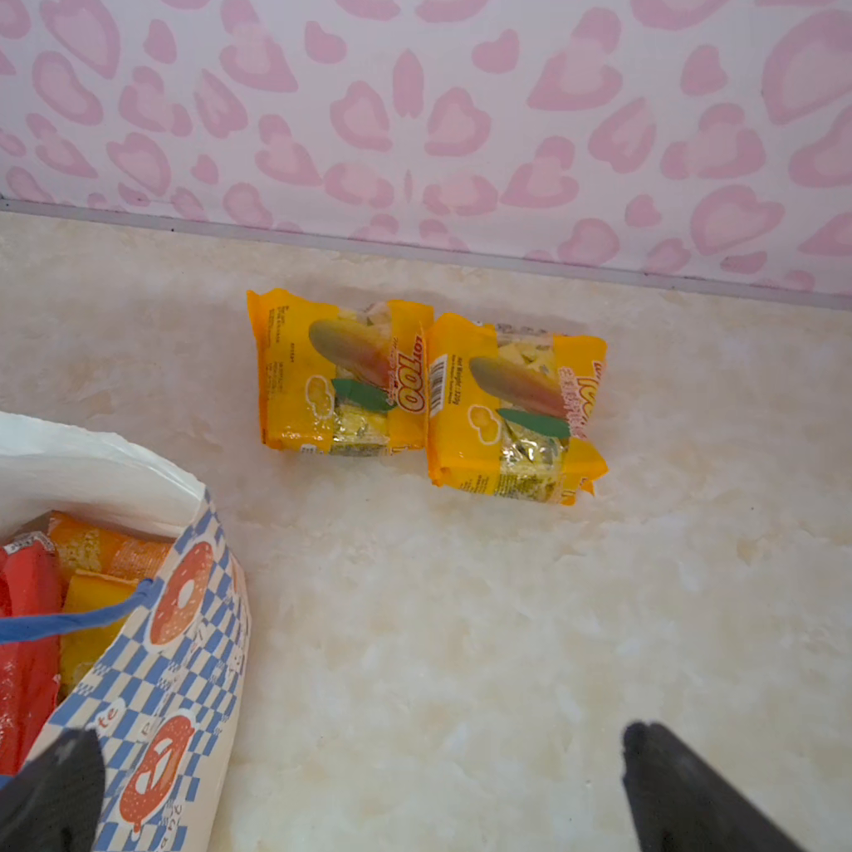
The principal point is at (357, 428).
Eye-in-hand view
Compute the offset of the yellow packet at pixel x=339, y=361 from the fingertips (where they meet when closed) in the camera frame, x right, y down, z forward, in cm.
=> (-1.6, -11.3, 37.2)
